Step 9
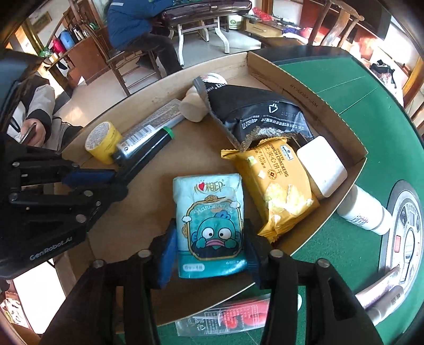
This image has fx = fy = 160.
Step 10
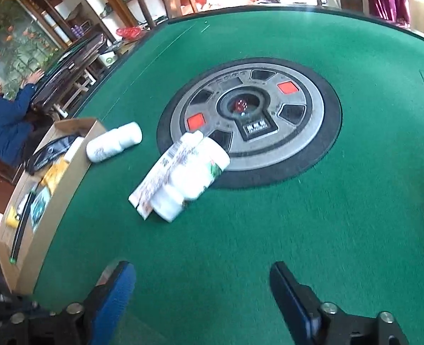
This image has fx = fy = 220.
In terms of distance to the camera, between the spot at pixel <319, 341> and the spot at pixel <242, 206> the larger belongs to the spot at pixel <242, 206>.
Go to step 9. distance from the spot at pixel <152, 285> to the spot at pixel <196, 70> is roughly 21.5 cm
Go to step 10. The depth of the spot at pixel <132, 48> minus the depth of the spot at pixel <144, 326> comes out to 41.4 cm.
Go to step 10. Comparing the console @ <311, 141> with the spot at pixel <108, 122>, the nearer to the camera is the console @ <311, 141>.
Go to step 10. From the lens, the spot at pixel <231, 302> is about 14.9 cm away.
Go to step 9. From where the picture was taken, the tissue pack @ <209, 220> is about 10.6 cm away.
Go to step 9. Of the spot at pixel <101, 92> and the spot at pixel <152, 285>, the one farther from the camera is the spot at pixel <101, 92>.
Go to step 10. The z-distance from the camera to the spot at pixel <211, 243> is 18.3 cm.
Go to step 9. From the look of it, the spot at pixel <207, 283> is 11.0 cm from the camera.
